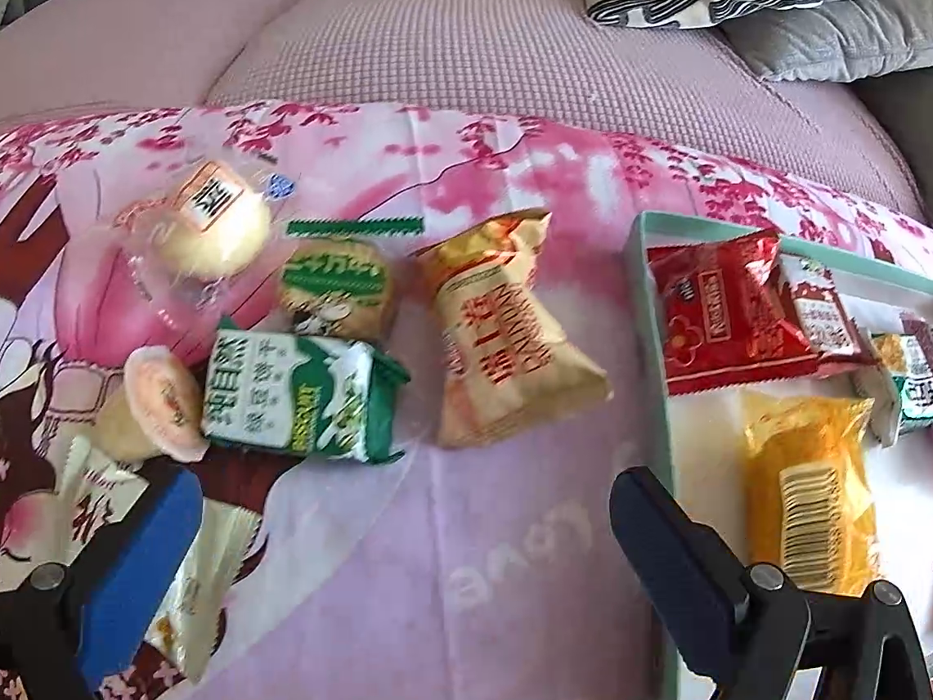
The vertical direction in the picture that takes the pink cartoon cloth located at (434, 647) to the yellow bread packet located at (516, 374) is up.
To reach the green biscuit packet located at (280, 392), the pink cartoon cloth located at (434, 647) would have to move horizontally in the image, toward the left.
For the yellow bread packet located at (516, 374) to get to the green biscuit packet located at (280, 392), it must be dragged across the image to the left.
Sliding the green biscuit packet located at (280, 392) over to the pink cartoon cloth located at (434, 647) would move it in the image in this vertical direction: down.
